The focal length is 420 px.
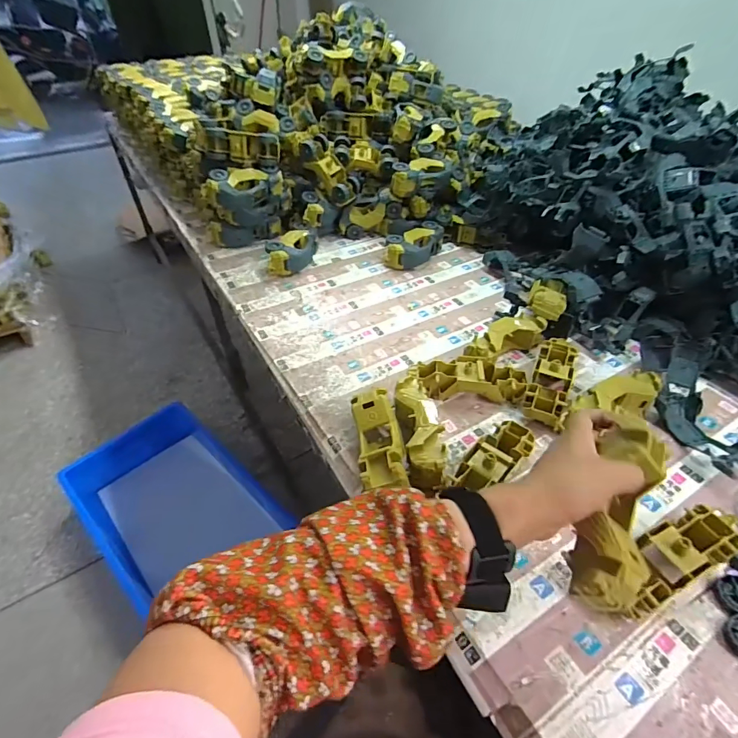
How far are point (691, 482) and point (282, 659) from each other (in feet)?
1.76

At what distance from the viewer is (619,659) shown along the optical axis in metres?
0.41

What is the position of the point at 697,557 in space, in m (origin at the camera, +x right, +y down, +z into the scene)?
(0.328, 0.188, 0.423)

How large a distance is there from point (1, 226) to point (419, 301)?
8.145 feet

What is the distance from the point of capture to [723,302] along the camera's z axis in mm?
654

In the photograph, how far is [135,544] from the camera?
1.34 m

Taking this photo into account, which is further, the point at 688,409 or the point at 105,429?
the point at 105,429

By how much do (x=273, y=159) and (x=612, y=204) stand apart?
70.6cm

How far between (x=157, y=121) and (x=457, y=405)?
1.16m

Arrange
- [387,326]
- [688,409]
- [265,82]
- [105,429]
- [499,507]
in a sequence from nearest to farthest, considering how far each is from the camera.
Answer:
1. [499,507]
2. [688,409]
3. [387,326]
4. [265,82]
5. [105,429]

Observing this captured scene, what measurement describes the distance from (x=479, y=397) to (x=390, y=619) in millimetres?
435

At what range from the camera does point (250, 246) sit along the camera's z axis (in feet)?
3.38

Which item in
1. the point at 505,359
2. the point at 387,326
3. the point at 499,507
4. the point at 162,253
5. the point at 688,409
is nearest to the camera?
the point at 499,507

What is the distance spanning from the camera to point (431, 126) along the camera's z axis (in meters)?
1.02

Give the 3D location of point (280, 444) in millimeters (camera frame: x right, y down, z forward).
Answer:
(-287, 244, 1377)

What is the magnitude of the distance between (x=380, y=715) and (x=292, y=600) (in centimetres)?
29.3

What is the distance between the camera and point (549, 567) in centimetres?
47.0

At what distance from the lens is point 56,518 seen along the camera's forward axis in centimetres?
129.5

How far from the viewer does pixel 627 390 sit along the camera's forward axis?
595 mm

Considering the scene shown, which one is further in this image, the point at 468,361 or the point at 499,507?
the point at 468,361

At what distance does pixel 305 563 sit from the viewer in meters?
0.28

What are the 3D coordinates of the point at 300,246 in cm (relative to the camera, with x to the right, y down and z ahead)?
(-15.7, -28.0, 97.0)
